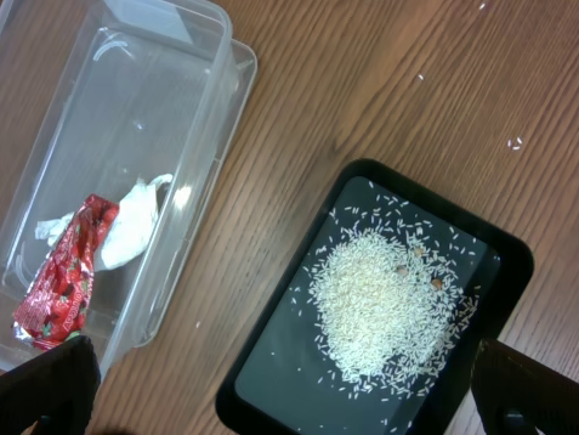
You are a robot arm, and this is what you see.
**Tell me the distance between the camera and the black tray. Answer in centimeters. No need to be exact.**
38

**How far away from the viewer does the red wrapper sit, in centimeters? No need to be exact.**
33

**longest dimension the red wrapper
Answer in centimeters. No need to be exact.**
13

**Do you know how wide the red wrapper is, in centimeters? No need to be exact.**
4

